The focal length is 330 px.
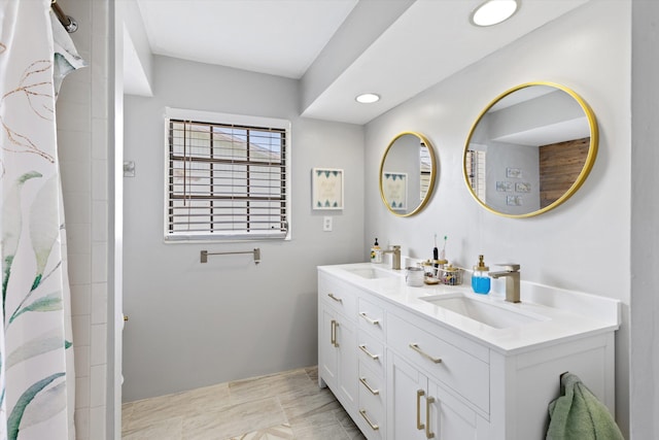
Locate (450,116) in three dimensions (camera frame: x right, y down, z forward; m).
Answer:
(0.69, -0.59, 1.85)

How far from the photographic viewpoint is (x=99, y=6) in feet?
3.66

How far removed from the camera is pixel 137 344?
7.23 ft

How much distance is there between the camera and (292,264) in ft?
8.46

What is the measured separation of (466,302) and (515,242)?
0.35 meters

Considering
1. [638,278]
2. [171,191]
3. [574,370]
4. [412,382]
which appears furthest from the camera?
[171,191]

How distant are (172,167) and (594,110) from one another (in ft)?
7.64

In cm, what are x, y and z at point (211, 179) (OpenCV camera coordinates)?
(-86, -29, 237)

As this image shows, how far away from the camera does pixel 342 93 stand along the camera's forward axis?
2.11 meters

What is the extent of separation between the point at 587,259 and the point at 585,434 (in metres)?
0.60

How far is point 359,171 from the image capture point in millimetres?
2797

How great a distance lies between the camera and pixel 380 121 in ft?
8.41

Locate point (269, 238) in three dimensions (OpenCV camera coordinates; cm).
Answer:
(-46, 14, 251)

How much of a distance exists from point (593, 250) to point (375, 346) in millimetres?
1004

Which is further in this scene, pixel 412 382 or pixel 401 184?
pixel 401 184

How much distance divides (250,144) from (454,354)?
200cm

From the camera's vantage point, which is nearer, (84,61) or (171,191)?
(84,61)

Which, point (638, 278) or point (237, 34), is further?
point (237, 34)

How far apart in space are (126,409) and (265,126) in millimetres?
2146

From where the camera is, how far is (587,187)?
4.01ft

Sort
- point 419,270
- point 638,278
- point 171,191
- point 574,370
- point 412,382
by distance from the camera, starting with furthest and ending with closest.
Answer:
point 171,191
point 419,270
point 412,382
point 574,370
point 638,278

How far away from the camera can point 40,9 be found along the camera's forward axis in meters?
0.81

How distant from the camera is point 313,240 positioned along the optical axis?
8.67ft
